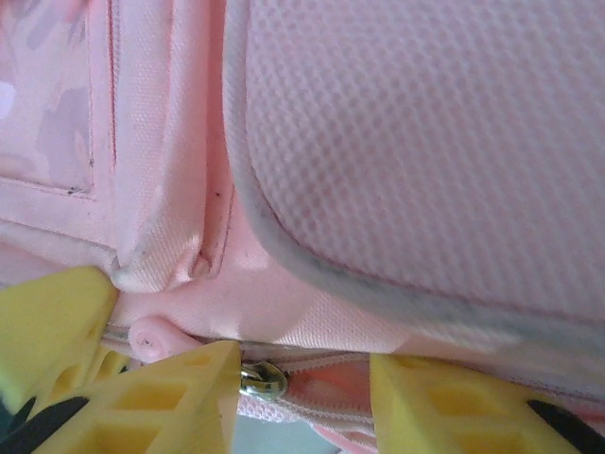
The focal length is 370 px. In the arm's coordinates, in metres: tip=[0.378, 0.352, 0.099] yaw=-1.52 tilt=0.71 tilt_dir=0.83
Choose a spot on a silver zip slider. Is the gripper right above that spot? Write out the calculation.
Silver zip slider: pixel (262, 380)
Spot straight below the gripper: (306, 359)
Gap right in the picture ≈ -0.007 m
Gap up in the picture ≈ -0.005 m
Picture right, in the arm's axes = (cos(yaw), sin(yaw)) = (cos(-1.52), sin(-1.52)) = (0.051, -0.999)
Picture up, in the arm's axes = (-sin(yaw), cos(yaw)) = (0.999, 0.051)
Move = gap right * picture right + gap up * picture up = -0.007 * (0.051, -0.999) + (-0.005) * (0.999, 0.051) = (-0.005, 0.007) m
Goal = tip + move = (0.378, 0.352) + (-0.005, 0.007) = (0.373, 0.359) m
Length of the move = sqrt((-0.005)^2 + 0.007^2) = 0.009 m
Lined up (within 0.02 m)? 0.009 < 0.02, so yes
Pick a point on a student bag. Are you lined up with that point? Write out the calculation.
Student bag: pixel (406, 142)
Spot straight below the gripper: (306, 359)
Gap right in the picture ≈ 0.030 m
Gap up in the picture ≈ 0.048 m
Picture right, in the arm's axes = (cos(yaw), sin(yaw)) = (cos(-1.52), sin(-1.52)) = (0.051, -0.999)
Picture up, in the arm's axes = (-sin(yaw), cos(yaw)) = (0.999, 0.051)
Move = gap right * picture right + gap up * picture up = 0.030 * (0.051, -0.999) + 0.048 * (0.999, 0.051) = (0.049, -0.028) m
Goal = tip + move = (0.378, 0.352) + (0.049, -0.028) = (0.427, 0.324) m
Length of the move = sqrt(0.049^2 + (-0.028)^2) = 0.056 m
Lined up (within 0.02 m)? 0.056 >= 0.02, so no
